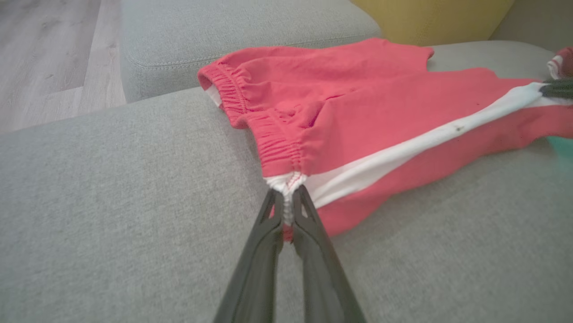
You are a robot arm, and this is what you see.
The point at (474, 25) is farther from the camera than the point at (117, 276) by 37.4 centimeters.
From the viewpoint of this photo, the point at (142, 304) is 11.2 centimeters away.
The point at (371, 267) appears at a camera distance of 12.8 centimeters.
Straight-line distance, the point at (142, 304) to the point at (74, 142): 16.9 centimeters.
The camera is separated from the point at (74, 142) by 19.0 centimeters.
The depth of the point at (126, 31) is 39.6 centimeters.
Measured from the camera, the point at (109, 229) is 13.6 centimeters away.
